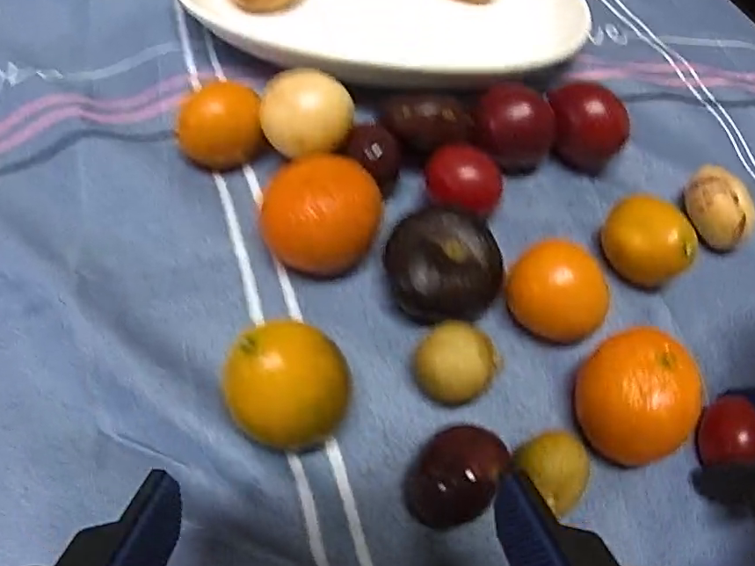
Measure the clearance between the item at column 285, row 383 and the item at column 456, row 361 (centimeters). roughly 2 cm
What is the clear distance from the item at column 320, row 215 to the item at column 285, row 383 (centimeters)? roughly 3 cm
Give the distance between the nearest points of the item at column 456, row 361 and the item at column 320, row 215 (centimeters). roughly 4 cm
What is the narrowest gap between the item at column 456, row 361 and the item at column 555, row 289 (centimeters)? roughly 2 cm
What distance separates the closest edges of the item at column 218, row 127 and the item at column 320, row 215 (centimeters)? roughly 3 cm
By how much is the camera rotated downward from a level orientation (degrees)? roughly 57°
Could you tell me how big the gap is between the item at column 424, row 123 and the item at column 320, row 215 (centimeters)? roughly 3 cm
